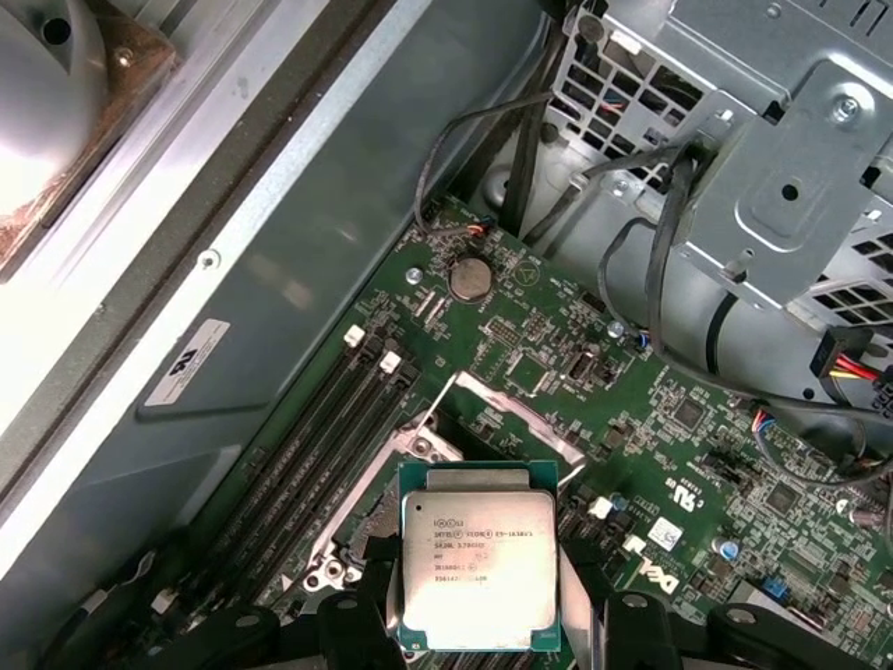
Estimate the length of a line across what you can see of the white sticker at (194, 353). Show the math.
Actual size ≈ 3.0 cm
Endpoints: (157, 405), (218, 321)
Size in pixels = √((218 − 157)² + (405 − 321)²) = 104 px
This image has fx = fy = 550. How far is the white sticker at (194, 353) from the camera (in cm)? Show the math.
Distance = focal length × actual size ÷ size in pixels = 550 × 3.0 ÷ 104 = 15.9 cm
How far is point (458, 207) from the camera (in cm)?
27.4
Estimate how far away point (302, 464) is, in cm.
26.5
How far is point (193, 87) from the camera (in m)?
0.298
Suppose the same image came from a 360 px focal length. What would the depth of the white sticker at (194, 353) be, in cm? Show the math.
Distance = focal length × actual size ÷ size in pixels = 360 × 3.0 ÷ 104 = 10.4 cm
